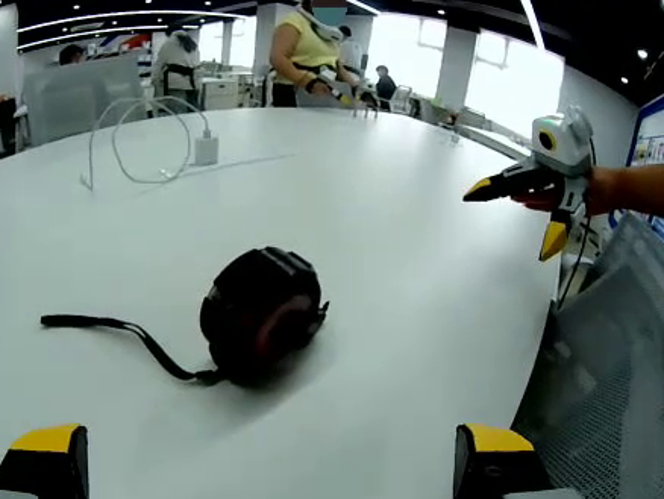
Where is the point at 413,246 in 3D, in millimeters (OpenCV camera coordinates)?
(115, -6, 448)

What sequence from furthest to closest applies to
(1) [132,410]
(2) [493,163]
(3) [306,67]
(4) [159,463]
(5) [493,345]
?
1. (3) [306,67]
2. (2) [493,163]
3. (5) [493,345]
4. (1) [132,410]
5. (4) [159,463]

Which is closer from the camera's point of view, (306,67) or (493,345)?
(493,345)

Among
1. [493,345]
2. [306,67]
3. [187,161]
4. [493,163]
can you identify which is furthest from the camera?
[306,67]

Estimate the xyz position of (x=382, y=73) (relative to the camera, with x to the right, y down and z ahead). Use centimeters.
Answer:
(87.5, -273.9, 444.8)

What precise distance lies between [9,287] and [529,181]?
2.115ft

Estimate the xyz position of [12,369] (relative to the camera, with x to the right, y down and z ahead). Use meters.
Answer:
(-0.272, 0.097, 0.158)

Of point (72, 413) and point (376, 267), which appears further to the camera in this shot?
point (376, 267)

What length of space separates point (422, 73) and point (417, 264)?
599.0 centimetres

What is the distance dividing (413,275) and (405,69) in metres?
6.185

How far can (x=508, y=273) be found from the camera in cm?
44.6

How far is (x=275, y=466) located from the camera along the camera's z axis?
0.560 ft

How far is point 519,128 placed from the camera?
4.370 m

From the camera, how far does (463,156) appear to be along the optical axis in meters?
1.224

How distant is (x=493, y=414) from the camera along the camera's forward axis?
0.230 metres

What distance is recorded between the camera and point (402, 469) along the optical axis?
0.185 metres

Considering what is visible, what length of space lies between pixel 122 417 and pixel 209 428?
2.52 inches

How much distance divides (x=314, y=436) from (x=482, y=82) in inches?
233.00

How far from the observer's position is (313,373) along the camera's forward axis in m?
0.238

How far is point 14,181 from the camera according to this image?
1.455 feet

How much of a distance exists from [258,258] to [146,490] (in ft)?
0.556

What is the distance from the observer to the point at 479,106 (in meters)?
4.720
